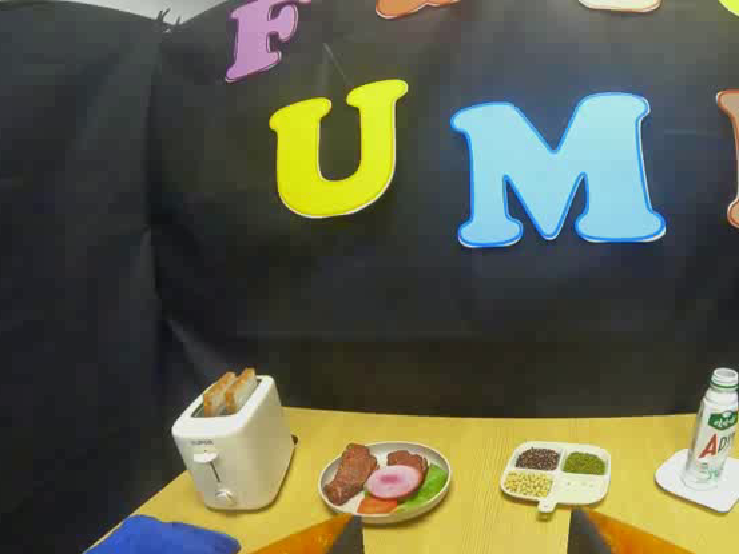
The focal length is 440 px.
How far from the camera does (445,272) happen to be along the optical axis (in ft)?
2.679

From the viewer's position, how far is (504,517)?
0.466m

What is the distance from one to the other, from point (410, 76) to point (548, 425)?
838 mm

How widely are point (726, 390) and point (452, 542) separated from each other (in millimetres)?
431

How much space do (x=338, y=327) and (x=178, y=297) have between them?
1.518 feet

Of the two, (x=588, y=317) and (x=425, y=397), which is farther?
(x=425, y=397)

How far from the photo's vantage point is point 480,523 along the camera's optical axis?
1.508 ft

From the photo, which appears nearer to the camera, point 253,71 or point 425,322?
point 425,322

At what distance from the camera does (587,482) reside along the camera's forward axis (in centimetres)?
49.2

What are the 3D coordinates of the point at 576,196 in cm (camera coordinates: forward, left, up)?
(72.7, -36.5, 18.1)

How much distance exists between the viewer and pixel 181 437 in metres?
0.521

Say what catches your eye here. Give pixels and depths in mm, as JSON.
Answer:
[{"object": "blue cloth", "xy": [155, 551], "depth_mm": 370}, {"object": "white toaster", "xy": [231, 451], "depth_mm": 518}, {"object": "bottle", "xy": [712, 426], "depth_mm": 414}]

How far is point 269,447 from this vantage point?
1.963 feet

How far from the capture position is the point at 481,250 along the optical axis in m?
0.791

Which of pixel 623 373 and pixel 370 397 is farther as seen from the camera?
pixel 370 397

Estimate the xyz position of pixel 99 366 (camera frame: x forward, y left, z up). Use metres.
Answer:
(0.886, 0.661, -0.199)

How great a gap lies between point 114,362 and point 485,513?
0.912 m

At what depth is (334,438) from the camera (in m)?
0.765
